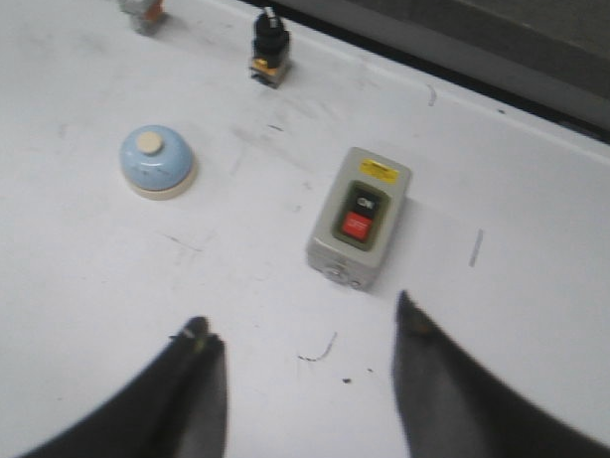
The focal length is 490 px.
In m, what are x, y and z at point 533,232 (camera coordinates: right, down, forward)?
(0.201, 0.003, 0.438)

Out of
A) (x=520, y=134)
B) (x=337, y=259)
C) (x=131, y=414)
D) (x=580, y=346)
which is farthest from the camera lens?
(x=520, y=134)

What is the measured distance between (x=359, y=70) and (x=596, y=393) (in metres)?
0.351

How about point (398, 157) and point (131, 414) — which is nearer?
point (131, 414)

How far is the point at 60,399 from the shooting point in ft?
1.140

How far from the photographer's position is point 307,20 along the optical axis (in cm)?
51.5

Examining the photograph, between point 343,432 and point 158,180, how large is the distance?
240 millimetres

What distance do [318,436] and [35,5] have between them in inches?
19.16

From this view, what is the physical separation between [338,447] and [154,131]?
28.0 centimetres

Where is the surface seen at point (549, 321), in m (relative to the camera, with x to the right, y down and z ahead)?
(0.199, 0.075, 0.407)

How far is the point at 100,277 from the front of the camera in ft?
1.263

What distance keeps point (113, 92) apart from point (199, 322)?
410 mm

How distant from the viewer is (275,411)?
360 millimetres

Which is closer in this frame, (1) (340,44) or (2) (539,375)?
(2) (539,375)

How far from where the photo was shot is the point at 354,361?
37.9 cm

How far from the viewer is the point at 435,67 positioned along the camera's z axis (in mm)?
501

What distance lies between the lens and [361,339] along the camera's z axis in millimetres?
386

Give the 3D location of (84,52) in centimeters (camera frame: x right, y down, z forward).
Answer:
(-21.4, -17.2, 47.1)

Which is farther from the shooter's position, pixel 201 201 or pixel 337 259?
pixel 201 201

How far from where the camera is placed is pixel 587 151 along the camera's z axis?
0.477 m

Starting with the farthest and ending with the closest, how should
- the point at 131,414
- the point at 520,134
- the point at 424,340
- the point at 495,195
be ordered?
1. the point at 520,134
2. the point at 495,195
3. the point at 424,340
4. the point at 131,414

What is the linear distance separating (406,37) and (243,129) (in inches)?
7.38

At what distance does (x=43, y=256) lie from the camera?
0.387 m
